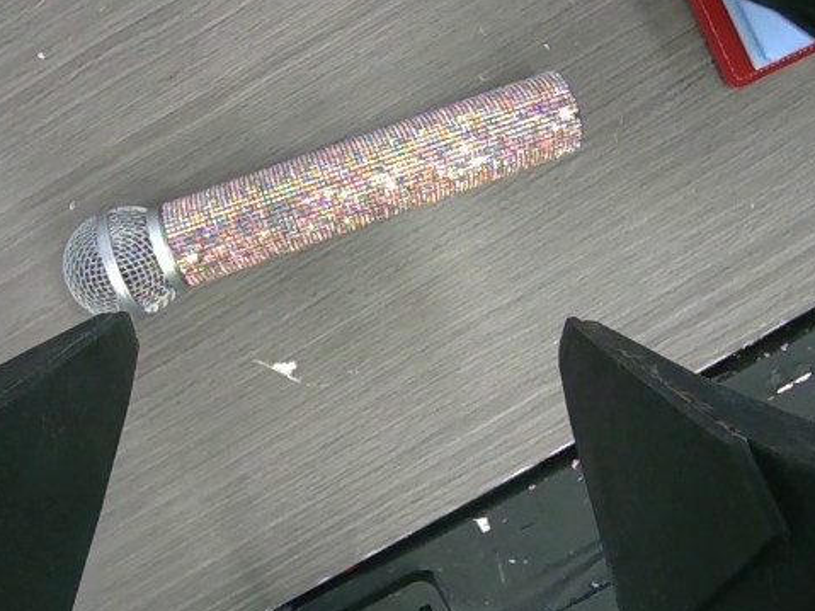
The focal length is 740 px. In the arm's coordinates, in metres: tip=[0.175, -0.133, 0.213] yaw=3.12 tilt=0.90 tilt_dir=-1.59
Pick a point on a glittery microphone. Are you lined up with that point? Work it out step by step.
Glittery microphone: pixel (140, 254)
Where the gripper would land, going straight down: (347, 289)
Error right in the image ~ -0.085 m
Error up in the image ~ 0.016 m
Image right, in the arm's axes = (cos(yaw), sin(yaw)) = (cos(3.12), sin(3.12)) = (-1.000, 0.022)
Image up, in the arm's axes = (-sin(yaw), cos(yaw)) = (-0.022, -1.000)
Move = error right * image right + error up * image up = -0.085 * (-1.000, 0.022) + 0.016 * (-0.022, -1.000) = (0.085, -0.018) m
New position = tip + move = (0.175, -0.133) + (0.085, -0.018) = (0.260, -0.151) m
Length of the move = sqrt(0.085**2 + (-0.018)**2) = 0.087 m
Lined up (within 0.02 m)? 0.087 >= 0.02, so no
